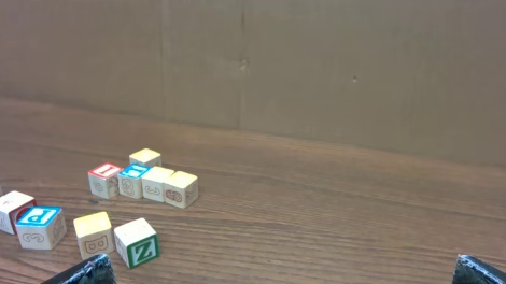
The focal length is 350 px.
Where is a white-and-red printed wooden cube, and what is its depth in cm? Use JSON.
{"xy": [103, 180], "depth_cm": 41.5}
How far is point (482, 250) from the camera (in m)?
0.395
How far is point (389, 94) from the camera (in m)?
0.579
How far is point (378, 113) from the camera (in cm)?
59.6
